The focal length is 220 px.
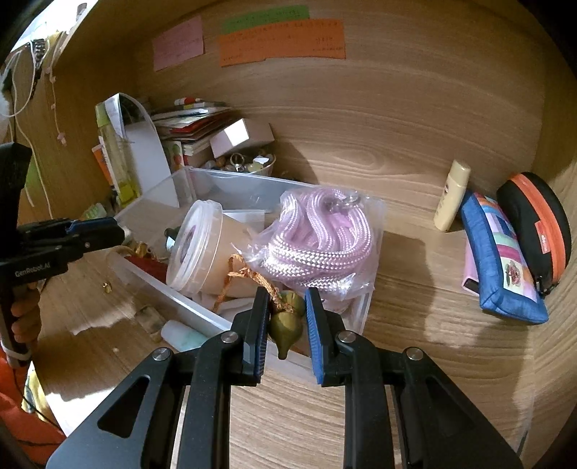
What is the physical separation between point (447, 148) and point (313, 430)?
1.160 feet

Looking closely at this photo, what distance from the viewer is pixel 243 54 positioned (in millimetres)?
254

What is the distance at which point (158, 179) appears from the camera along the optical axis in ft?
1.057

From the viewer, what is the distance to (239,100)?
1.024ft

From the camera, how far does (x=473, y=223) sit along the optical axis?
194 millimetres

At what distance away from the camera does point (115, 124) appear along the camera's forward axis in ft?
0.777

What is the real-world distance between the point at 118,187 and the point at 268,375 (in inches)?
15.78

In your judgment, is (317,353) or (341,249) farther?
(341,249)

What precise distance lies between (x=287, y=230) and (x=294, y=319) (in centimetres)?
6.0

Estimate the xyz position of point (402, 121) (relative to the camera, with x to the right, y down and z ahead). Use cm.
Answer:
(15.9, -16.1, 24.1)

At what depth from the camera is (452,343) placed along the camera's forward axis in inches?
5.86

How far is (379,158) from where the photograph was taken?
0.290 metres

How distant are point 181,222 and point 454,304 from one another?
1.160 feet

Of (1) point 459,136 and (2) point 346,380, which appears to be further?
(1) point 459,136

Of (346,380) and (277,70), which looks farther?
(277,70)

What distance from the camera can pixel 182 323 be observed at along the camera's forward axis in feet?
0.585

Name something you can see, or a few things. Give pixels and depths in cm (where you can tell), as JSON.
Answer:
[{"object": "blue pouch", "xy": [501, 260]}, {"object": "green-gold gourd charm", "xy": [285, 321], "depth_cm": 9.8}, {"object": "orange-black case", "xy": [537, 231]}, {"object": "cream bottle", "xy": [451, 195], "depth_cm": 22.6}]

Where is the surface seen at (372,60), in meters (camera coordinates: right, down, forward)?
(0.114, -0.234, 0.202)
